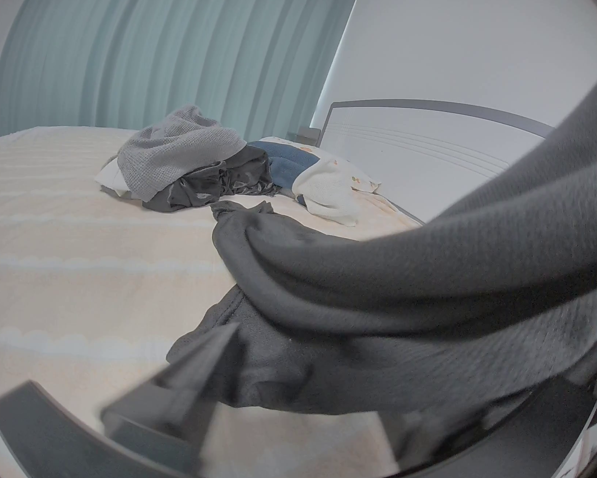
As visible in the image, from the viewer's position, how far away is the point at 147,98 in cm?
87.3

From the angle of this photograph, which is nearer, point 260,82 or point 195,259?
point 195,259

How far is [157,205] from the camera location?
201 millimetres

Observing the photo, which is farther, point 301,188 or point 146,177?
point 301,188

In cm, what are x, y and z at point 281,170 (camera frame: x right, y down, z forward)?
(-3.4, -14.1, 37.4)

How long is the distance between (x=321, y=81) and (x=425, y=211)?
1.390 metres

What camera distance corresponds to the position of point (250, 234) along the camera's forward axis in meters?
0.139

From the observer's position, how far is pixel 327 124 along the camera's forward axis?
113.1cm

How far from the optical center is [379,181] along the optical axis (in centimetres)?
74.5

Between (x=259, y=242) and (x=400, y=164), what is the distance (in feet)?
2.418

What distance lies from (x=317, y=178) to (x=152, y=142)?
0.900 ft

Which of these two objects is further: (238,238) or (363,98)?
(363,98)

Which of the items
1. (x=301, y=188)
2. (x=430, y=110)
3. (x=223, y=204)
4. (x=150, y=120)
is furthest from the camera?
(x=150, y=120)

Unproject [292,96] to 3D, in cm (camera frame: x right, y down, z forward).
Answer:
(-4.3, -114.0, 128.0)

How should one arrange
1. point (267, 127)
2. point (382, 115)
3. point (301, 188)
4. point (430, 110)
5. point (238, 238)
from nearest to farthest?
point (238, 238) → point (301, 188) → point (430, 110) → point (382, 115) → point (267, 127)

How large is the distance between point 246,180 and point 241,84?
127.8cm

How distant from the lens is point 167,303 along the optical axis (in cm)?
11.3

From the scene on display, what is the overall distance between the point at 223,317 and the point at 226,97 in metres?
1.525

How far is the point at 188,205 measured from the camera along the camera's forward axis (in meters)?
0.233

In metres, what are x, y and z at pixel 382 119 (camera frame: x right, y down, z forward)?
(0.389, -0.540, 0.729)

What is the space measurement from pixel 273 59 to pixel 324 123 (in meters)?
0.659

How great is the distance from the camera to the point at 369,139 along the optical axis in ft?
2.623

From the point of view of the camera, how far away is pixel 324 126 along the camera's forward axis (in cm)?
116.7
